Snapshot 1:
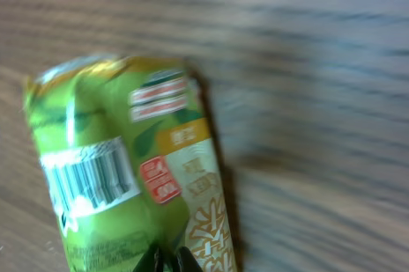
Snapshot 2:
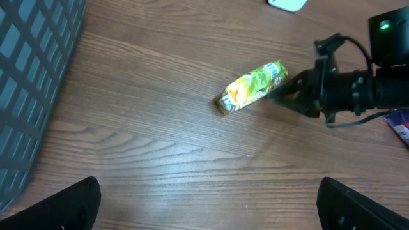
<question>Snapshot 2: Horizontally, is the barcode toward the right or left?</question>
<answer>right</answer>
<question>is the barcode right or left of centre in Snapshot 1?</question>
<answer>left</answer>
